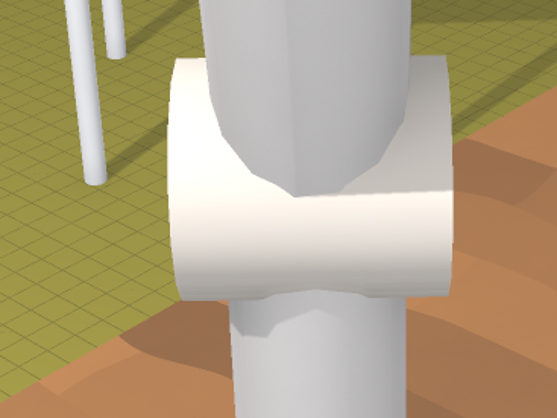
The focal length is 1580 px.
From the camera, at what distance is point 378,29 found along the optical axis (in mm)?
296

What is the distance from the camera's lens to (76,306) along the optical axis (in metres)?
1.76

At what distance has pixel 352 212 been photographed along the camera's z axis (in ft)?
1.07

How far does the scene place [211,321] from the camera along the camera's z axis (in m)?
0.57

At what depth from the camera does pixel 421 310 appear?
1.870ft

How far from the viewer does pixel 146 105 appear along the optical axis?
2191mm
